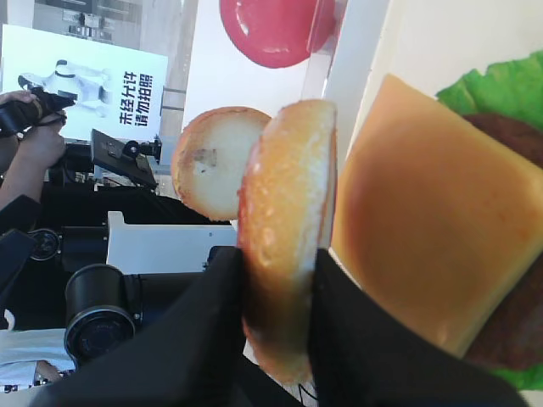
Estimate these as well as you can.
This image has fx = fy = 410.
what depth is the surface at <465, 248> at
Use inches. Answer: 5.3 inches
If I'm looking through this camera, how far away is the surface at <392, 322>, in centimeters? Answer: 7.9 centimeters
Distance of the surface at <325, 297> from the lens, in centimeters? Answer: 9.0 centimeters
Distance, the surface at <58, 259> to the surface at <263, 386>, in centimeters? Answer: 66.0 centimeters
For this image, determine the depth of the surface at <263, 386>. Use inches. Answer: 17.6 inches
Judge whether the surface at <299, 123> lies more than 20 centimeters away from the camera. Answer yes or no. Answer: no
